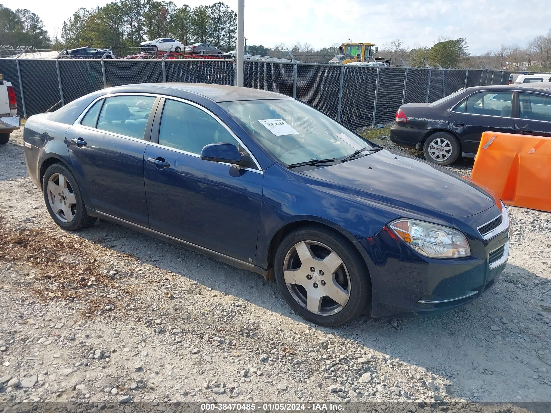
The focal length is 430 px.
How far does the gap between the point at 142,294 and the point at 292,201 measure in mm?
1551

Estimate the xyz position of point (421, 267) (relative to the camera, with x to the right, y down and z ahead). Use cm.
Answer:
(95, 40, 282)

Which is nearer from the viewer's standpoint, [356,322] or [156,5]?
[356,322]

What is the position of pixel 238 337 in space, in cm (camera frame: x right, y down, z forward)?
(-27, 94, 312)

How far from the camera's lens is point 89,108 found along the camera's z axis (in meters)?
4.60

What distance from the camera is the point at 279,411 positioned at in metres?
2.46

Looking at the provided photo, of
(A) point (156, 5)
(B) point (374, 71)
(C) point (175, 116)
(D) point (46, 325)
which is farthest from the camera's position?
(A) point (156, 5)

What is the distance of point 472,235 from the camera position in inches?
115

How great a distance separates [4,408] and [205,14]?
7425 centimetres

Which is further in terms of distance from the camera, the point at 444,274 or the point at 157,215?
the point at 157,215

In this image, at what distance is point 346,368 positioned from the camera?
9.28 ft

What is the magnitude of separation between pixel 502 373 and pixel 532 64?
74.0m

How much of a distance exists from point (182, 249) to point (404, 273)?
8.26ft

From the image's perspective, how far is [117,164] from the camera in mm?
4102

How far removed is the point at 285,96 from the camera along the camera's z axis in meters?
4.60

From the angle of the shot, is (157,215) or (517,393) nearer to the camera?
(517,393)

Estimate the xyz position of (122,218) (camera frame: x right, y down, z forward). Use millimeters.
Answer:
(-1505, 119, 4277)

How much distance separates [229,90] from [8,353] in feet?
9.19

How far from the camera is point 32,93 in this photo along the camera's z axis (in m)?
13.5

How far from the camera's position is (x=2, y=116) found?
934 cm

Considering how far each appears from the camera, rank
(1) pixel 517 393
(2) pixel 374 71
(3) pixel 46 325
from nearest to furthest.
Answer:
(1) pixel 517 393
(3) pixel 46 325
(2) pixel 374 71

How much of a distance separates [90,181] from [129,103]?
2.89 feet

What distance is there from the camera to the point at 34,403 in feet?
8.00
